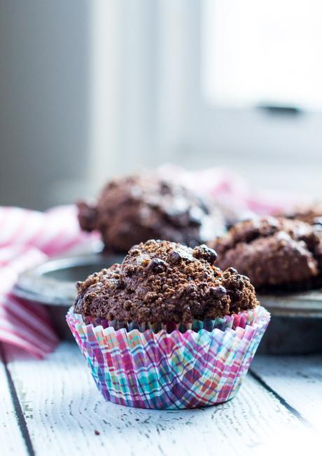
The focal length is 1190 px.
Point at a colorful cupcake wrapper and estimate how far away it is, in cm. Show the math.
Location: (170, 359)
Edges: (87, 363), (253, 355)
Span in the image = sqrt((253 - 87)**2 + (363 - 355)**2) = 166 px
Physical span ~ 5.9 cm
Distance from the camera = focal length * physical span / span in the image = 1190 * 5.9 / 166 = 42.3 cm
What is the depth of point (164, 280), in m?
0.422
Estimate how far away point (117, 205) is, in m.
0.586
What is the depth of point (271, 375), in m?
0.469
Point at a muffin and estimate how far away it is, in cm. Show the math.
Location: (167, 327)
Edges: (68, 323), (262, 331)
Span in the image = sqrt((262 - 68)**2 + (331 - 323)**2) = 194 px
Physical span ~ 6.9 cm
Distance from the camera = focal length * physical span / span in the image = 1190 * 6.9 / 194 = 42.3 cm
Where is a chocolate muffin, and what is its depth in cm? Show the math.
Location: (165, 286)
Edges: (77, 289), (250, 284)
Span in the image = sqrt((250 - 77)**2 + (289 - 284)**2) = 173 px
Physical span ~ 6.2 cm
Distance from the camera = focal length * physical span / span in the image = 1190 * 6.2 / 173 = 42.6 cm
